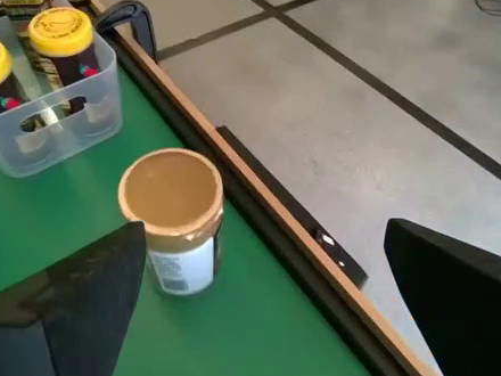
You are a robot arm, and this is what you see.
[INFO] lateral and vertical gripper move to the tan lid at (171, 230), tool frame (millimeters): left 40 / down 39
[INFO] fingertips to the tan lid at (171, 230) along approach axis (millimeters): 75
